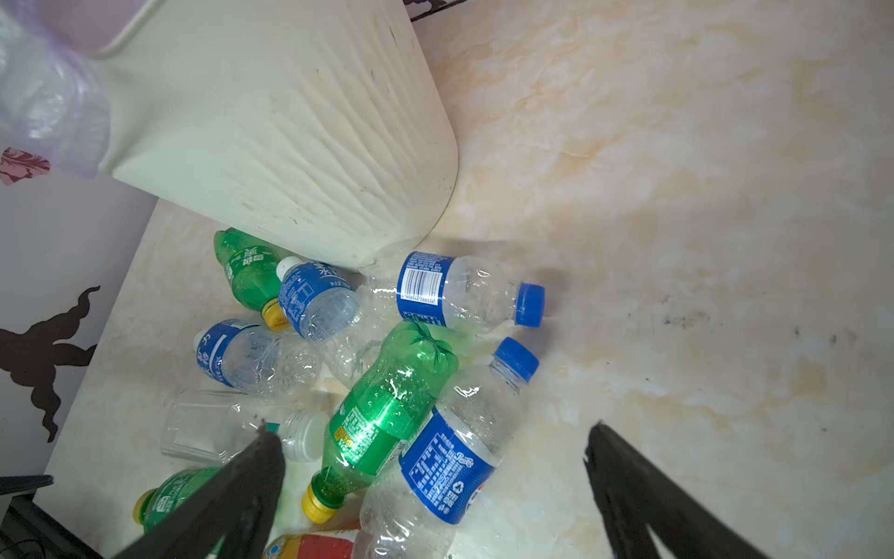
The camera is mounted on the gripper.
Prompt: which way sideways does the white-capped bottle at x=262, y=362 need to go in the picture to line up with the gripper?
Response: Right.

Prompt: Looking at the white-capped bottle, would the blue label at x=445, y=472 have to come closer to the camera or go farther from it to end up there?
Response: Farther.

Prompt: Moving the white-capped bottle horizontally to reach the blue label: right or left?
Response: Right.

